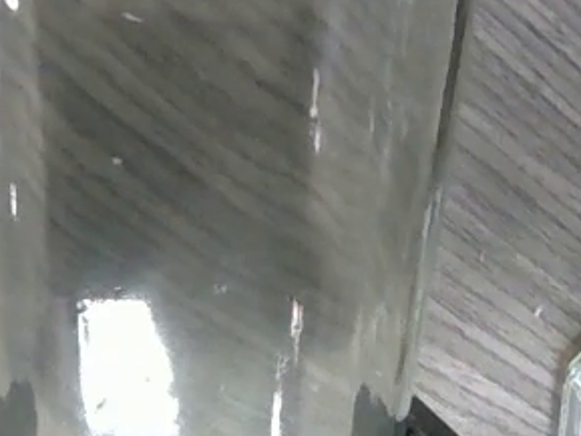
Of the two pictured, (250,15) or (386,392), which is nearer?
(250,15)

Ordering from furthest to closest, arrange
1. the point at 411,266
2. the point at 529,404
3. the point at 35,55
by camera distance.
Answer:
the point at 529,404 > the point at 411,266 > the point at 35,55

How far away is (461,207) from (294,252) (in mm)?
32

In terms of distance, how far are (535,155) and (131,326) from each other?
0.246 feet

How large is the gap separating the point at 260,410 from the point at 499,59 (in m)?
0.07

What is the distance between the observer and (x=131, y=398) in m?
0.15

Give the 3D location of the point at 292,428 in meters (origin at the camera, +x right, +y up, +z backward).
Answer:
(0.000, -0.038, -0.154)

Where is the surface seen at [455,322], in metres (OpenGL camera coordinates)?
(0.030, -0.020, -0.166)

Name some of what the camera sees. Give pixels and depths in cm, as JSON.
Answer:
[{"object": "wine bottle", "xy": [189, 220], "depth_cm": 13.8}]

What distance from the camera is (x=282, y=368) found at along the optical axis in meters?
0.15

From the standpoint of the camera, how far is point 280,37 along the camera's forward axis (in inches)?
5.18

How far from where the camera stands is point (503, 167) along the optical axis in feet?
0.51

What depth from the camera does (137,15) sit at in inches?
4.97

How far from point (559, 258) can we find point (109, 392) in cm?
8.5

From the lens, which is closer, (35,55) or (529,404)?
(35,55)

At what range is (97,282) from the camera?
14.0 cm

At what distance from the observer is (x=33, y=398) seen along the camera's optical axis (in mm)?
147

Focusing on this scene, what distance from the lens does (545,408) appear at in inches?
7.08
